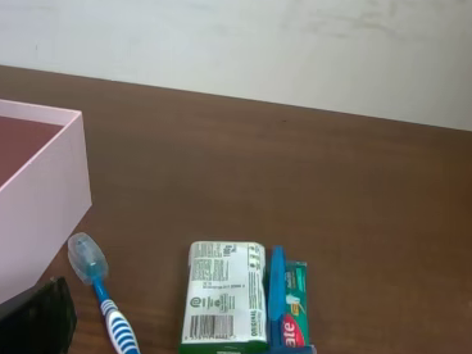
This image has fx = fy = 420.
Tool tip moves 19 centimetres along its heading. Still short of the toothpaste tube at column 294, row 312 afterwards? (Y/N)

N

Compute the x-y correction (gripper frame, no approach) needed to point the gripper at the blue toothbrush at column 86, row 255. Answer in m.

0.131 metres left; 0.119 metres down

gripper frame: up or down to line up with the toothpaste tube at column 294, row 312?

down

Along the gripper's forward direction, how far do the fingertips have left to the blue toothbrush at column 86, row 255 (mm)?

160 millimetres

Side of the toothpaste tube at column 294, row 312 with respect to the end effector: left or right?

right

